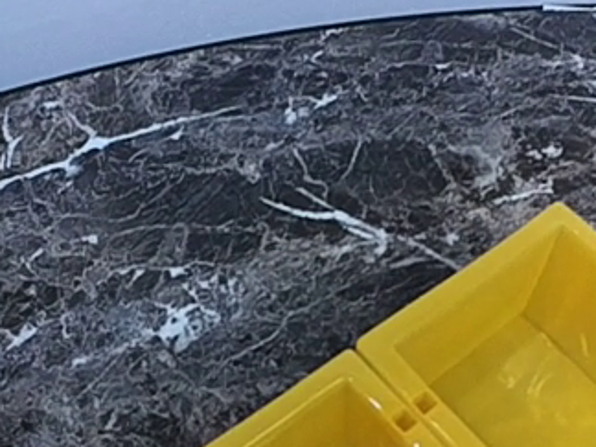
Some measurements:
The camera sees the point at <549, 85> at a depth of 44 centimetres.
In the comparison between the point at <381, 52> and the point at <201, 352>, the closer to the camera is the point at <201, 352>.
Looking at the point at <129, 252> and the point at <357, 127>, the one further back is the point at <357, 127>.
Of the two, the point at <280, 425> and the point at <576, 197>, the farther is the point at <576, 197>.
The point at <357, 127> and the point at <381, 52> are 9 centimetres apart.
